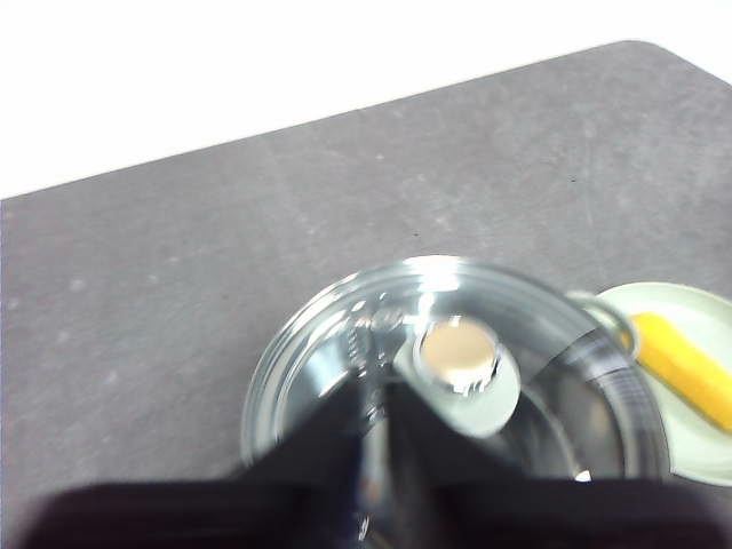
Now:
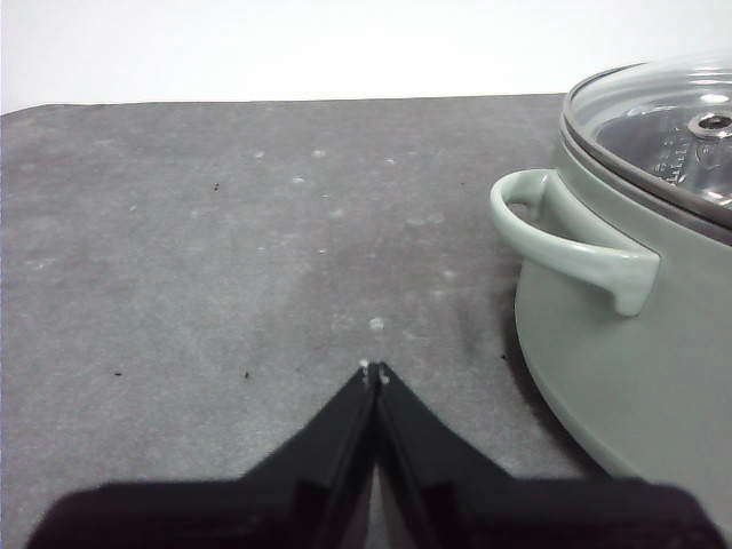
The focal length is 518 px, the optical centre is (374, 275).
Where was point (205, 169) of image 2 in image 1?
out of view
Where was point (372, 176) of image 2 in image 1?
[139, 311]
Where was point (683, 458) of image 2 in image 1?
out of view
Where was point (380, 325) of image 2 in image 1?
hidden
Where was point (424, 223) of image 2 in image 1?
[197, 371]
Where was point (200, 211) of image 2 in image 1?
out of view
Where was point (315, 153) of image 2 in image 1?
[75, 283]
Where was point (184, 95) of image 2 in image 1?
out of view
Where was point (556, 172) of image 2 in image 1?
hidden
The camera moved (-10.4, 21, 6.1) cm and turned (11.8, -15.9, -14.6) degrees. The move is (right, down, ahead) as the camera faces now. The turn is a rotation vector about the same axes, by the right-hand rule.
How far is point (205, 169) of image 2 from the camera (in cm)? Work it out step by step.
Same point in image 1: out of view, so can't triangulate
Depth ≈ 54.0 cm
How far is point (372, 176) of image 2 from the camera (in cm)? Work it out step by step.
Same point in image 1: (139, 311)
Lens distortion: small
Corrected for the turn = (139, 311) rotated by (-11.8, 15.9, 14.6) degrees = (278, 373)
Shift in y = 373 - 176 = 197 px
Pixels from centre = 373 - 275 = 98 px
Depth = (focal length × move down - pixels from centre × move ahead) / shift = (518 × 21 - 98 × 6.1) / 197 = (10878 - 597.8) / 197 = 10280.2 / 197 = 52.2 cm
